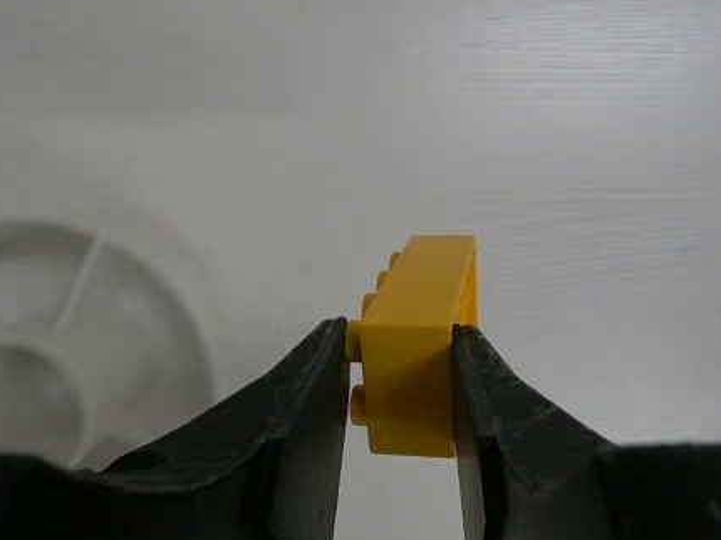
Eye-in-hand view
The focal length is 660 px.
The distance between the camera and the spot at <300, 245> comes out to 0.37 m.
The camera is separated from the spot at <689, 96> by 0.37 m.
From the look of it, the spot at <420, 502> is 0.38 m from the camera.
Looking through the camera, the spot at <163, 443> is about 0.08 m away.
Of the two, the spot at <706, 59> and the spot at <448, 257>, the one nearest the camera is the spot at <448, 257>.
